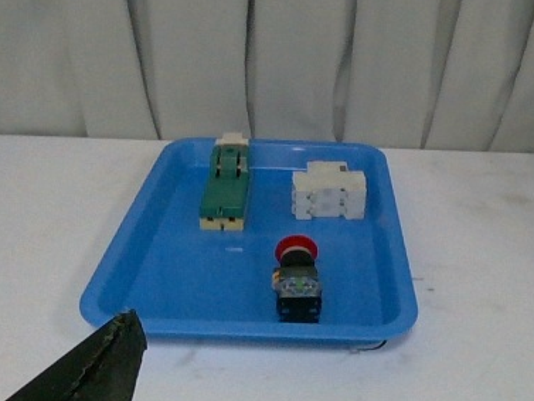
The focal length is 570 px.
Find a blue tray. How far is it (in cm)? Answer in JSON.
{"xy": [163, 277], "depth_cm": 50.6}
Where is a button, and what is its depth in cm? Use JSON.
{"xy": [296, 277], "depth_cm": 46.2}
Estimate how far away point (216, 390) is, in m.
0.40
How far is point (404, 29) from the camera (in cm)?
64.8
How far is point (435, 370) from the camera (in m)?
0.42
